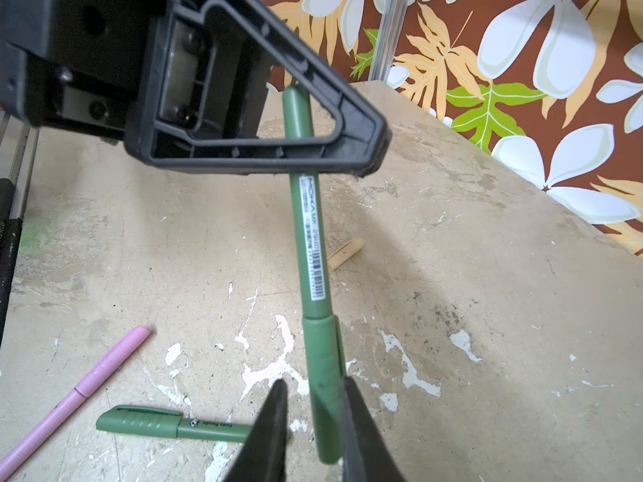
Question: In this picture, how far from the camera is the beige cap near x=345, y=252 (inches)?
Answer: Roughly 12.3 inches from the viewpoint.

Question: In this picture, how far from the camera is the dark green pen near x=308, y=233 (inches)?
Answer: Roughly 3.7 inches from the viewpoint.

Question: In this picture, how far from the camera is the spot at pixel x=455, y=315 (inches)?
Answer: Roughly 11.5 inches from the viewpoint.

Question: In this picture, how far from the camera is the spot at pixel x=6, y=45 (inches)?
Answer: Roughly 2.7 inches from the viewpoint.

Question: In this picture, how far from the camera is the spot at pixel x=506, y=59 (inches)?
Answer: Roughly 19.4 inches from the viewpoint.

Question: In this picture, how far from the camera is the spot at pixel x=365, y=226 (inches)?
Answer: Roughly 14.2 inches from the viewpoint.

